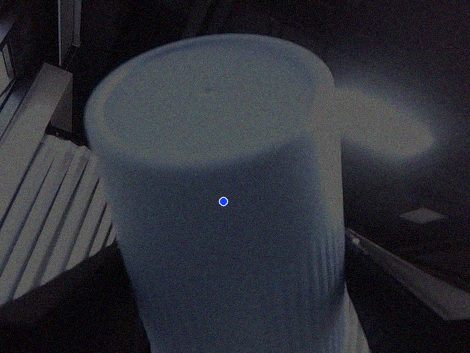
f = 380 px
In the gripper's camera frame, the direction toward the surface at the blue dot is up.
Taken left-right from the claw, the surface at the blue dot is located 3 mm to the left.
